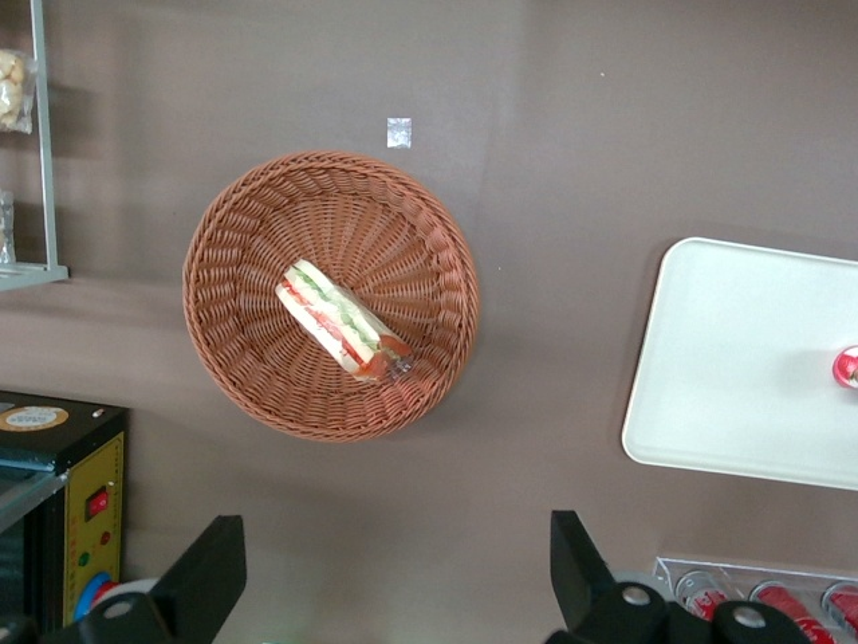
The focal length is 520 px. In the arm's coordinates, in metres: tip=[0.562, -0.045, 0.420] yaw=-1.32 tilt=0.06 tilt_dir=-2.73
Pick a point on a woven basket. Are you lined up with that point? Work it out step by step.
Woven basket: pixel (343, 211)
Spot straight below the gripper: (415, 292)
Error right in the picture: about -0.074 m
Error up in the picture: about 0.087 m
Picture right, in the arm's axes = (cos(yaw), sin(yaw)) = (cos(-1.32), sin(-1.32)) = (0.248, -0.969)
Picture up, in the arm's axes = (-sin(yaw), cos(yaw)) = (0.969, 0.248)
Move = error right * picture right + error up * picture up = -0.074 * (0.248, -0.969) + 0.087 * (0.969, 0.248) = (0.066, 0.093) m
New position = tip + move = (0.562, -0.045) + (0.066, 0.093) = (0.628, 0.048) m
Distance to move = sqrt(0.066^2 + 0.093^2) = 0.114 m
Lined up (within 0.02 m)? 0.114 >= 0.02, so no
